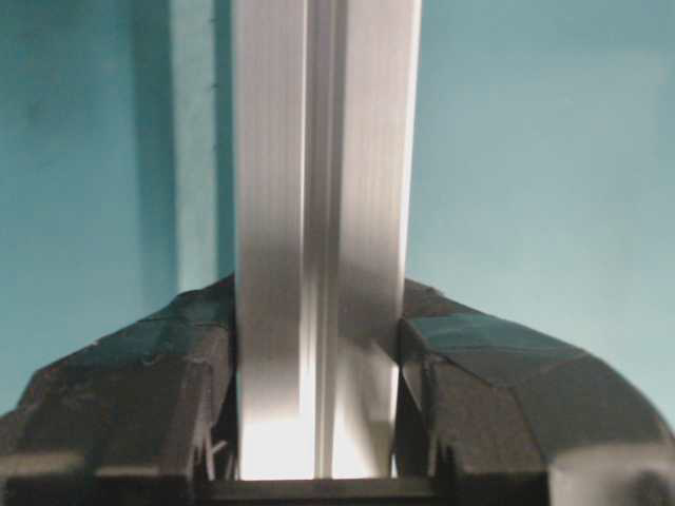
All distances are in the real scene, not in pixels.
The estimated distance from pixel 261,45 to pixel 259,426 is 0.067 m.
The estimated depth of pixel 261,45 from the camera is 0.108 m.
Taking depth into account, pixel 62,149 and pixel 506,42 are 0.156 m apart.
